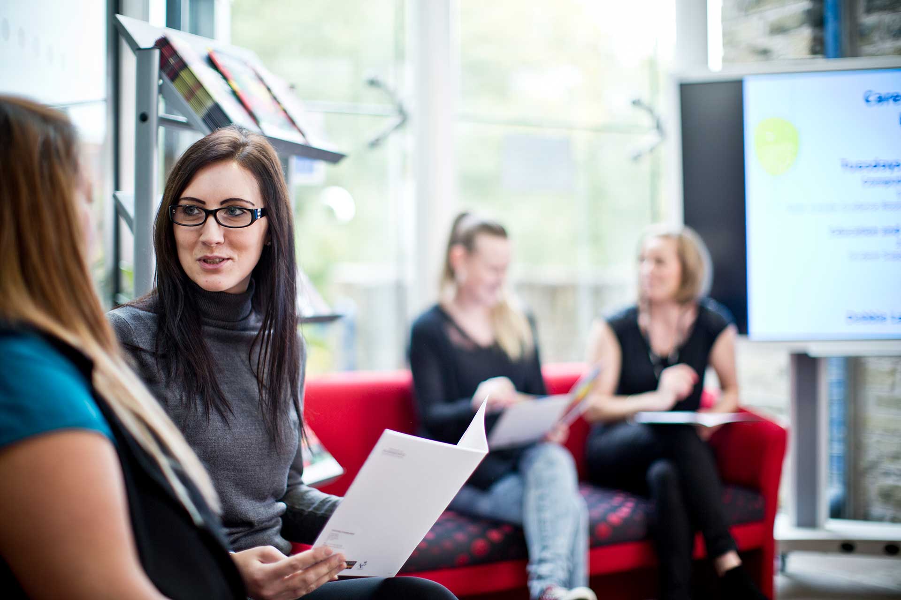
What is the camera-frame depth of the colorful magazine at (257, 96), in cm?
169.7
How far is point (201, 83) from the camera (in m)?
1.51
